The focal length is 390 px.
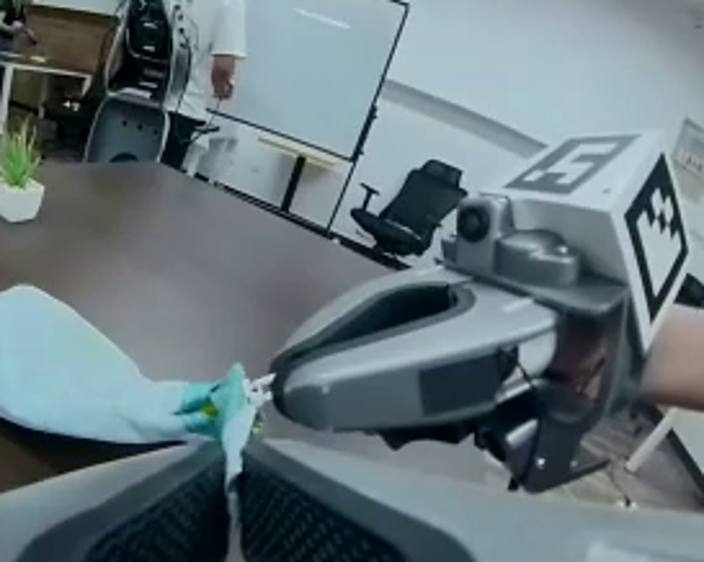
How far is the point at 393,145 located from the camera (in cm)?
309.7

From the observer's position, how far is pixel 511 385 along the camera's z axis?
0.159m

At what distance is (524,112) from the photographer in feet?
9.496

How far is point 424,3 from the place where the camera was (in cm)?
267.4

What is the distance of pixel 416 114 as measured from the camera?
301.0 cm

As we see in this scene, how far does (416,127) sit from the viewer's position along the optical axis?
3.041 m

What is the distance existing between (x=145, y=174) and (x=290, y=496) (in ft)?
2.680

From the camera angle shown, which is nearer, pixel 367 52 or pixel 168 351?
pixel 168 351

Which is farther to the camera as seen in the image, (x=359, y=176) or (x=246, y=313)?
(x=359, y=176)

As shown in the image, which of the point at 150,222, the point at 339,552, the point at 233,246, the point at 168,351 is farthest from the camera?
the point at 233,246

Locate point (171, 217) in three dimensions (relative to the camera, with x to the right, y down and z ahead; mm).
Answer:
(-291, -103, 583)

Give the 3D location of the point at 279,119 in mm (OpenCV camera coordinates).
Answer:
(-361, -884, 2009)

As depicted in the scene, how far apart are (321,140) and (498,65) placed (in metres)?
1.740

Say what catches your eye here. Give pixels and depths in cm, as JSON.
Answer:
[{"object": "pouch", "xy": [55, 354], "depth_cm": 17.8}]

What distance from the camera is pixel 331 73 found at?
75.35 inches

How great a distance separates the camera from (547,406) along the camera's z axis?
0.591 ft

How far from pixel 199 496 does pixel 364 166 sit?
323.4cm

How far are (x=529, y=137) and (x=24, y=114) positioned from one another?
4856mm
